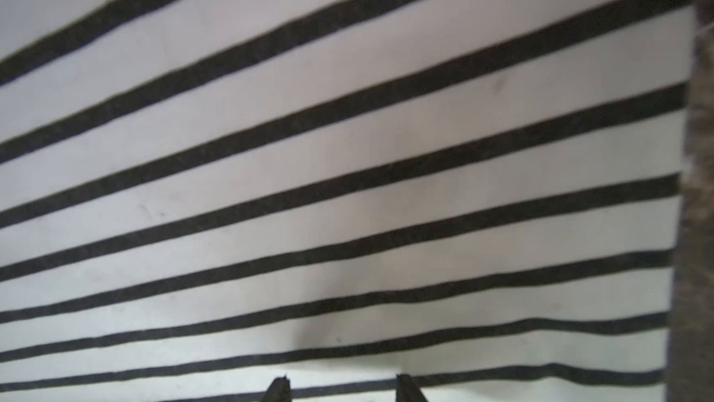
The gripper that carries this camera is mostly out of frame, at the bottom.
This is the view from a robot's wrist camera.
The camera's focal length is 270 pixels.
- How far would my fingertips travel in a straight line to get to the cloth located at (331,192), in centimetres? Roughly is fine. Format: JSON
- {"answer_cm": 6}
